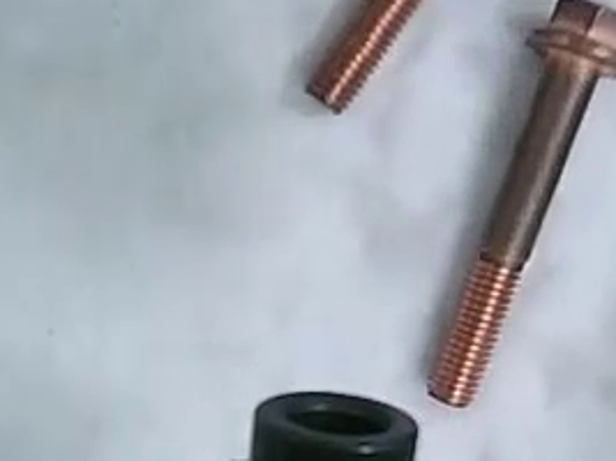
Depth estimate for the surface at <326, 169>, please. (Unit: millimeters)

194 millimeters

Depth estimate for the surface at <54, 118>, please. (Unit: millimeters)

194 millimeters

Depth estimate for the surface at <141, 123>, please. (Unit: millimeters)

194 millimeters

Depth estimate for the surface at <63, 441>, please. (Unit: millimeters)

193 millimeters

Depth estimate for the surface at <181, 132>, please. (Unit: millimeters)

194 millimeters

